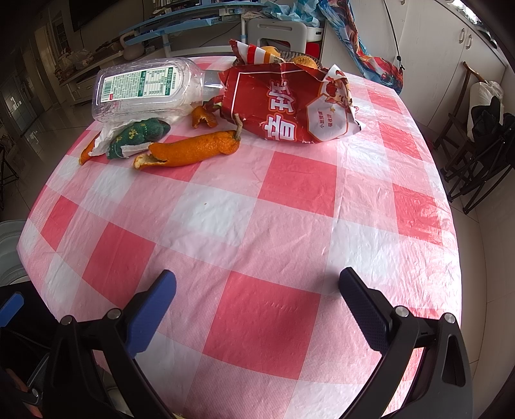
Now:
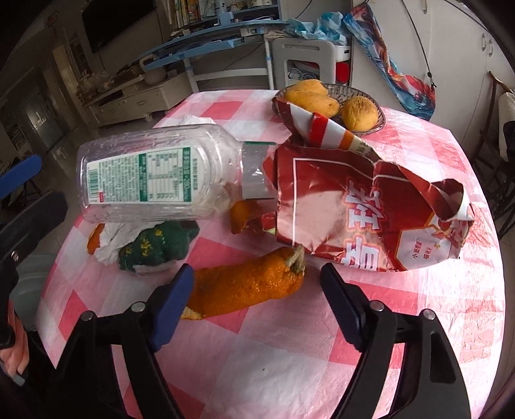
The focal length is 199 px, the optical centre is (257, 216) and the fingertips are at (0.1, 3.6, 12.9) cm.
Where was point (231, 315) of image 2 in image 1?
[186, 170]
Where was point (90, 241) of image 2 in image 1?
[84, 151]
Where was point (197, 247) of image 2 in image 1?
[168, 139]
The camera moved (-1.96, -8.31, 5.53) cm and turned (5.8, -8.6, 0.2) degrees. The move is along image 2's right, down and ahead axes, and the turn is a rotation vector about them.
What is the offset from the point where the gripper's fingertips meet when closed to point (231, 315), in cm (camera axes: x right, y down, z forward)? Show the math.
In image 1: (186, 170)
Lens distortion: too large to triangulate
Depth by eye ≈ 11.2 cm
Right of the camera ≈ -1.6 cm
Down from the camera ≈ 6.2 cm
From the fingertips = (right, down, depth) - fingertips = (-1.6, 6.2, 11.2) - (0.1, 3.6, 12.9) = (-1.7, 2.6, -1.7) cm
Would the fingertips close on that exact spot? no
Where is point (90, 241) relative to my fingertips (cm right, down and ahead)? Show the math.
In image 1: (84, 151)
Lens distortion: too large to triangulate
Depth by eye ≈ 14.3 cm
Right of the camera ≈ -16.4 cm
Down from the camera ≈ 2.5 cm
From the fingertips = (right, down, depth) - fingertips = (-16.4, 2.5, 14.3) - (0.1, 3.6, 12.9) = (-16.5, -1.1, 1.4) cm
Would the fingertips close on that exact spot? no
